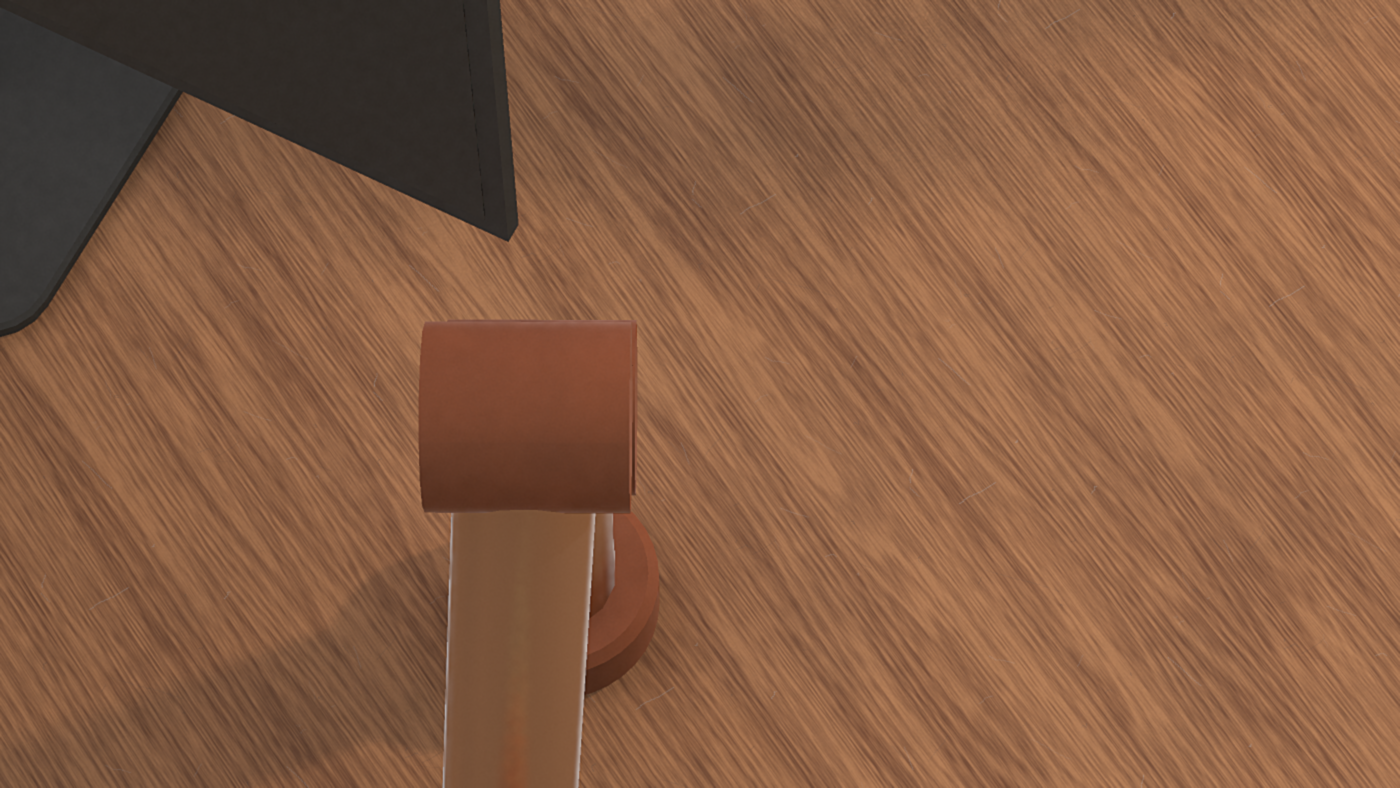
Which one is deeper in the image, the spot at (109,89) or the spot at (478,641)?
spot at (109,89)
So how far away from us is the spot at (1094,222) in this picture? Use feet. Just the number.
5.4
Measure how far the spot at (478,641) and the spot at (602,538) are from each other. Use feet. Just the number.
0.5
Which of the spot at (455,364) and the spot at (640,451) is at the front, depth-wise?
spot at (455,364)
